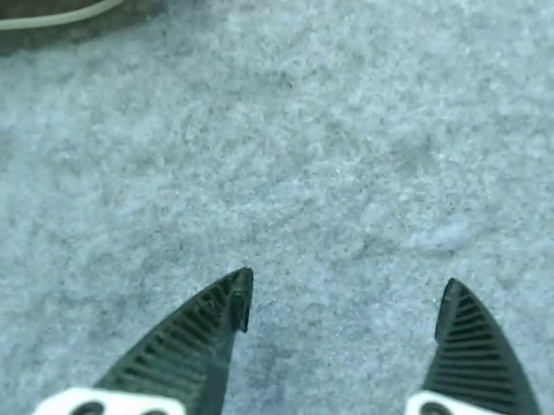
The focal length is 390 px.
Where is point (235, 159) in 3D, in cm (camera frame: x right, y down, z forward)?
(-1.9, -1.8, 14.4)

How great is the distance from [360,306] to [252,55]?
0.102m

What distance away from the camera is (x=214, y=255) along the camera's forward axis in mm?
139

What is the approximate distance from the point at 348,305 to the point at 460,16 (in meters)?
0.120

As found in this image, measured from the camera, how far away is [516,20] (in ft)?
0.504

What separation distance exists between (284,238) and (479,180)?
0.074 metres

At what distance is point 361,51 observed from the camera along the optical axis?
5.95 inches

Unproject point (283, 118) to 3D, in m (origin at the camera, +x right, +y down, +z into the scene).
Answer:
(-0.001, -0.034, 0.147)

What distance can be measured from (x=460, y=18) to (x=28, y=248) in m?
0.183

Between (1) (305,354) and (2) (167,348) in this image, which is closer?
(2) (167,348)

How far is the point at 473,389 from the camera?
3.22 inches

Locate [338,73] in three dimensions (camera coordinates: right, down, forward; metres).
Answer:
(0.020, -0.052, 0.150)

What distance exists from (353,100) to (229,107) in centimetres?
4.7

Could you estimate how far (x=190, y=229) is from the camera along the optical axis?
0.140 m

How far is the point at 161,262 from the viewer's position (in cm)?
13.8

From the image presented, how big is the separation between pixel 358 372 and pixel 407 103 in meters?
0.099

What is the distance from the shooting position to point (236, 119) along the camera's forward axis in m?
0.146

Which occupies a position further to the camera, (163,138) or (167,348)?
(163,138)

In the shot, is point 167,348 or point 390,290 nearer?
point 167,348

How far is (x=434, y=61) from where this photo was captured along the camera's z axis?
0.150 meters

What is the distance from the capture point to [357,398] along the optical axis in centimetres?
13.1
